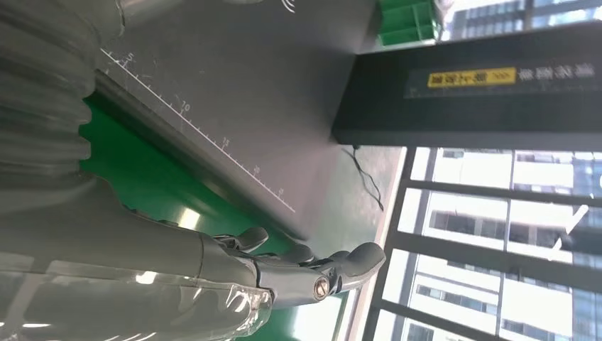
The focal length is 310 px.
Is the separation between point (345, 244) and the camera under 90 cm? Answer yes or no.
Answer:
yes
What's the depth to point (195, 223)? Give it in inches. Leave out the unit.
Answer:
14.3
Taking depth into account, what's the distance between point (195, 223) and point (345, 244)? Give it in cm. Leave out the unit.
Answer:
31.3
